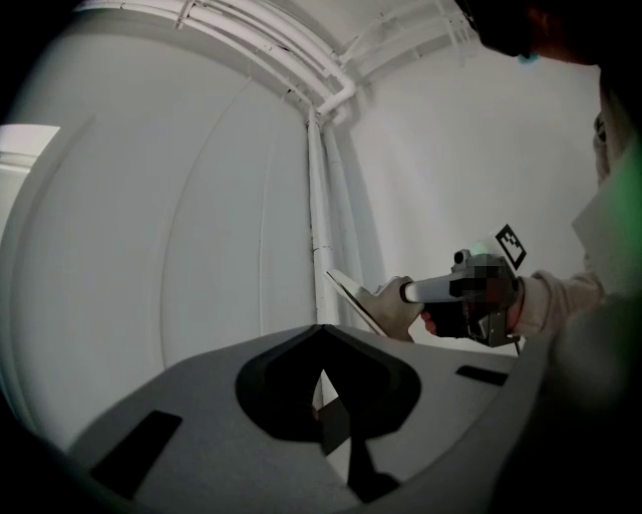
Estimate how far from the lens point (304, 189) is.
74.2cm
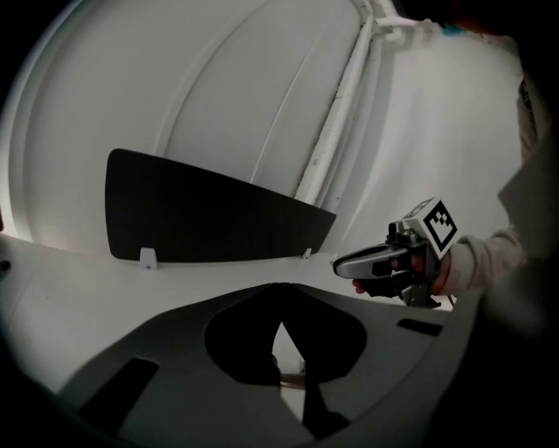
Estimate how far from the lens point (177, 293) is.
23.4cm
